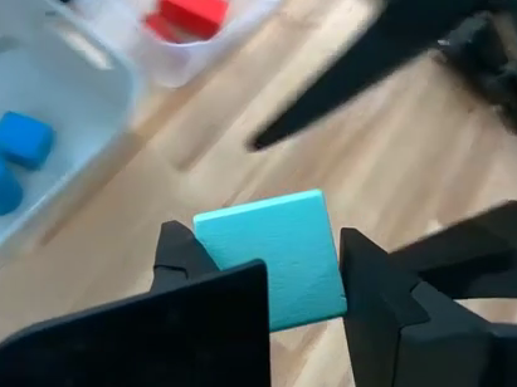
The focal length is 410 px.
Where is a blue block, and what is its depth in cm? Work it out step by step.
Position in the image: (274, 230)
Edges: (256, 201), (284, 328)
Span in pixels = sqrt((284 - 256)^2 + (328 - 201)^2) = 130 px
Physical span: about 2.9 cm
Distance from the camera = focal length * physical span / span in pixels = 410 * 2.9 / 130 = 9.1 cm
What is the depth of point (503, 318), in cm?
41.5
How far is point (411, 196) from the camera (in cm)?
42.2
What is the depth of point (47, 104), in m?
0.327
